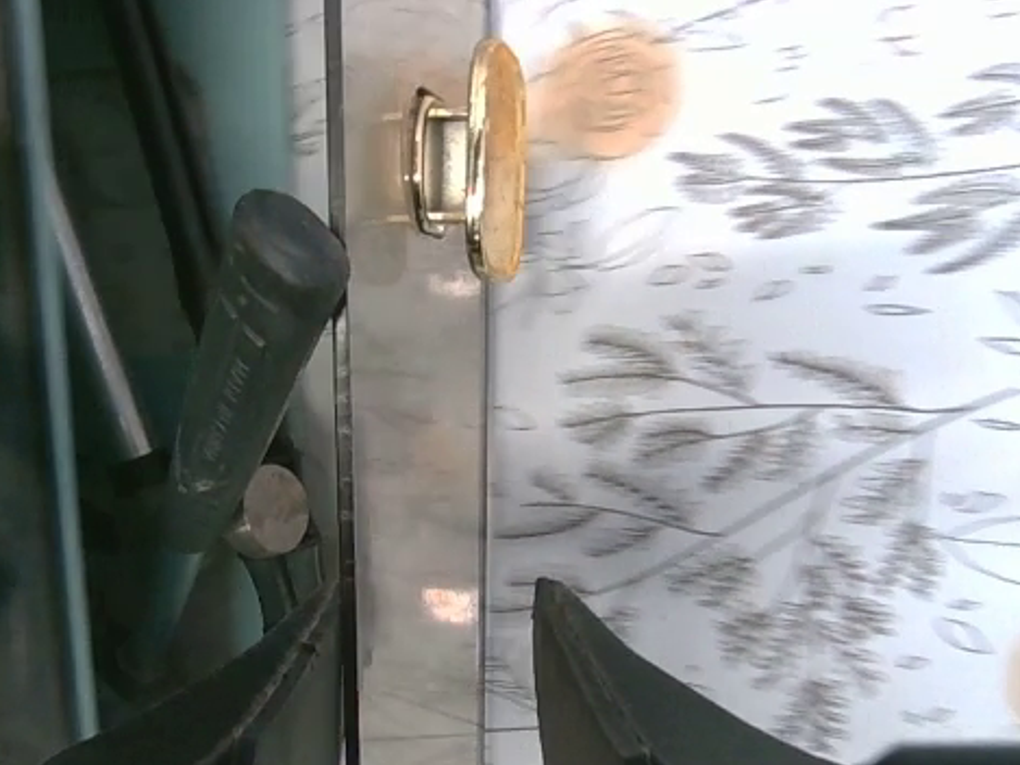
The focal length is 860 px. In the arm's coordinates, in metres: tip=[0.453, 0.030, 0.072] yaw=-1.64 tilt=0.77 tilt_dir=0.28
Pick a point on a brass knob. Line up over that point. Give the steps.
Brass knob: at (453, 177)
Where the gripper would land: (524, 535)
Offset right in the image ≈ -0.001 m
Offset up in the image ≈ 0.072 m
Image right, in the arm's axes = (cos(yaw), sin(yaw)) = (cos(-1.64), sin(-1.64)) = (-0.069, -0.998)
Image up, in the arm's axes = (-sin(yaw), cos(yaw)) = (0.998, -0.069)
Move = offset right × image right + offset up × image up = -0.001 × (-0.069, -0.998) + 0.072 × (0.998, -0.069) = (0.072, -0.004) m
Target = tip + move = (0.453, 0.030) + (0.072, -0.004) = (0.525, 0.026) m
Length of the move = √(0.072² + (-0.004)²) = 0.072 m
Lined up to begin with (within 0.02 m)? 0.072 ≥ 0.02, so no
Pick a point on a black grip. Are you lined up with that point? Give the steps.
Black grip: at (283, 277)
Where the gripper would land: (524, 535)
Offset right in the image ≈ -0.010 m
Offset up in the image ≈ 0.052 m
Image right, in the arm's axes = (cos(yaw), sin(yaw)) = (cos(-1.64), sin(-1.64)) = (-0.069, -0.998)
Image up, in the arm's axes = (-sin(yaw), cos(yaw)) = (0.998, -0.069)
Move = offset right × image right + offset up × image up = -0.010 × (-0.069, -0.998) + 0.052 × (0.998, -0.069) = (0.053, 0.006) m
Target = tip + move = (0.453, 0.030) + (0.053, 0.006) = (0.506, 0.036) m
Length of the move = √(0.053² + 0.006²) = 0.053 m
Lined up (within 0.02 m)? 0.053 ≥ 0.02, so no
